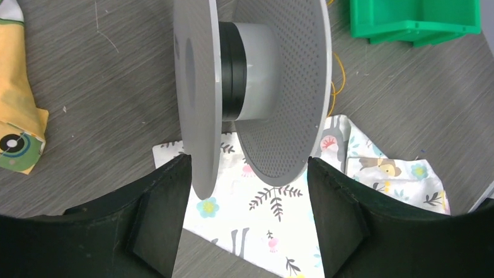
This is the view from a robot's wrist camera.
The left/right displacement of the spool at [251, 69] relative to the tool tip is 0.1 cm to the right.
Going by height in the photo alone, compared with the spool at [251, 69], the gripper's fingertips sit lower.
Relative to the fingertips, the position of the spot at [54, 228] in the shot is lower.
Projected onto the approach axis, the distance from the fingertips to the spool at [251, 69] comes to 7.5 cm.
